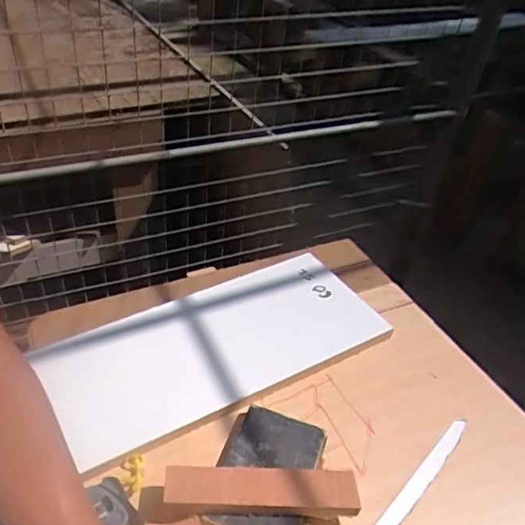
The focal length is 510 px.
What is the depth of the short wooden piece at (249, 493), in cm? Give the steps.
Edge pixels: (163, 488), (359, 495)
Actual span ~ 20.7 cm
Apparent span = sqrt((359 - 163)**2 + (495 - 488)**2) = 196 px
Depth = focal length * actual span / apparent span = 510 * 20.7 / 196 = 53.9 cm
